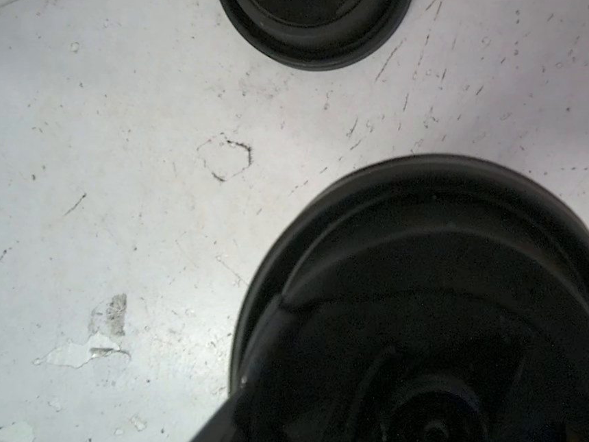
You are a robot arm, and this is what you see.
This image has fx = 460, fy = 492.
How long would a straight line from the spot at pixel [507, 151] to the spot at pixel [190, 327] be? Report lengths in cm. I'd say 16.5 centimeters.
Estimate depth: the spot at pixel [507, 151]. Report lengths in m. It's roughly 0.189 meters from the lens.
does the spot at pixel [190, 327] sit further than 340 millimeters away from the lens Nope
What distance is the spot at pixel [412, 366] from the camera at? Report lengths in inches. Depth: 3.2 inches.
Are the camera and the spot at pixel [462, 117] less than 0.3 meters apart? Yep
